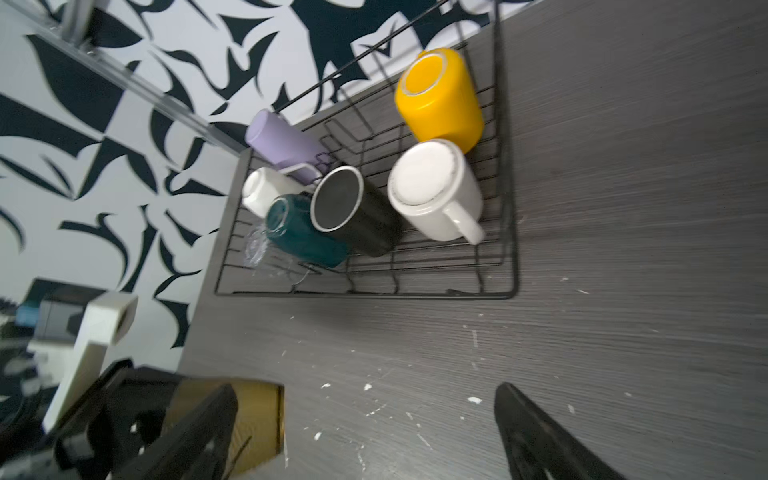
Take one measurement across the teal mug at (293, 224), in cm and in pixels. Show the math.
Physical size ~ 11.5 cm
Edge pixels: (274, 200), (328, 267)
Size in pixels = sqrt((328 - 274)**2 + (267 - 200)**2) = 86 px
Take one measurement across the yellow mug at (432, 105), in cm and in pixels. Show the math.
Physical size ~ 8.9 cm
Edge pixels: (401, 115), (475, 93)
Size in pixels = sqrt((475 - 401)**2 + (115 - 93)**2) = 77 px
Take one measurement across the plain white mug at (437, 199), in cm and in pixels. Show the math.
Physical size ~ 10.6 cm
Edge pixels: (411, 147), (457, 237)
Size in pixels = sqrt((457 - 411)**2 + (237 - 147)**2) = 101 px
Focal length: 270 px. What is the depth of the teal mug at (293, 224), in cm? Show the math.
Depth = focal length * physical size / size in pixels = 270 * 11.5 / 86 = 36.1 cm
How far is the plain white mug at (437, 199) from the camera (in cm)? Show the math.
Depth = focal length * physical size / size in pixels = 270 * 10.6 / 101 = 28.3 cm
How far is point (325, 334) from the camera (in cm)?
42.2
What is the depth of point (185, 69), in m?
0.632
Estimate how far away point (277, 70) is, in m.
0.594
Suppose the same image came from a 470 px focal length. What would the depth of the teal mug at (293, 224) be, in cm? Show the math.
Depth = focal length * physical size / size in pixels = 470 * 11.5 / 86 = 62.8 cm
